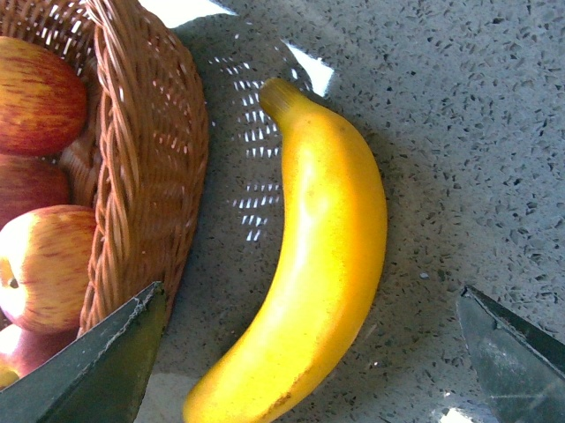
**Which image half, left or right, should the arm drop a lid in so it shares a side with the part of the brown wicker basket @ 134,165?
A) right
B) left**
B

**In the camera image, which way does the gripper travel when it goes straight from the banana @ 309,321 over to the apple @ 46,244: right or left?
A) left
B) right**
A

**Moving the apple which way, left or right, would make it less off-centre in the picture?
A) right
B) left**
A

